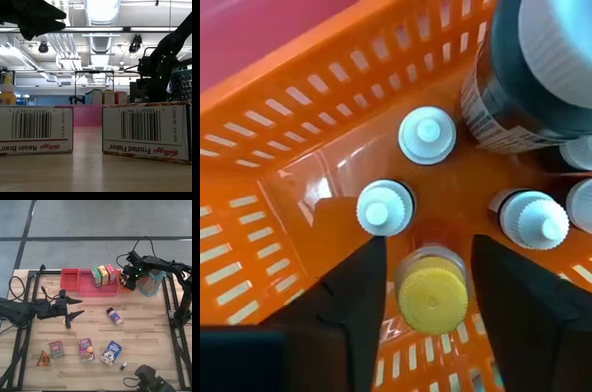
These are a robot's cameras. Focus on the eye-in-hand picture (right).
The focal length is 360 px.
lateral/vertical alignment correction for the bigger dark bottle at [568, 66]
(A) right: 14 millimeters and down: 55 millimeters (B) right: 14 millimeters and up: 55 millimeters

B

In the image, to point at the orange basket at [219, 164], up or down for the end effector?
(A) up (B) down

A

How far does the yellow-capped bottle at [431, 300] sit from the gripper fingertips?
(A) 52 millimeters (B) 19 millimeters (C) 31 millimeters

C

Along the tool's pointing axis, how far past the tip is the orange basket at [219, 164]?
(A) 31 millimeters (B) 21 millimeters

B

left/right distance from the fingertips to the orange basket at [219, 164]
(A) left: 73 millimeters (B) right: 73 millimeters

A

